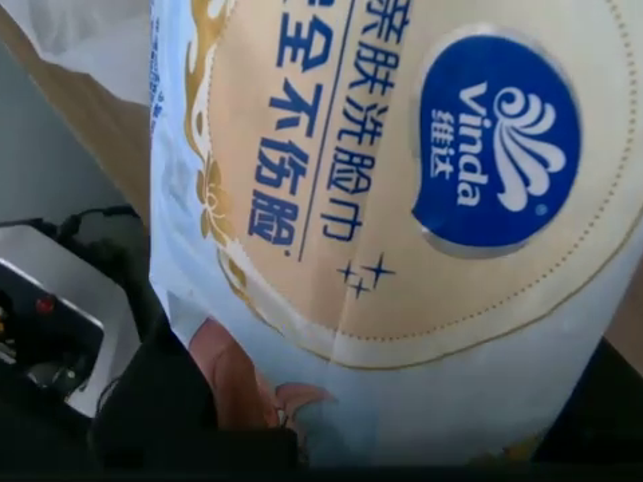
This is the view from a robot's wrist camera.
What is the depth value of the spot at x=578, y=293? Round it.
about 6cm
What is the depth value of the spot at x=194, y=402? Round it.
about 7cm
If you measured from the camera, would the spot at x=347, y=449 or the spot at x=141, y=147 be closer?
the spot at x=347, y=449
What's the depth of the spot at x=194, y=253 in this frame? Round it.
about 7cm
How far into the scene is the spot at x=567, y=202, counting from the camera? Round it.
about 5cm
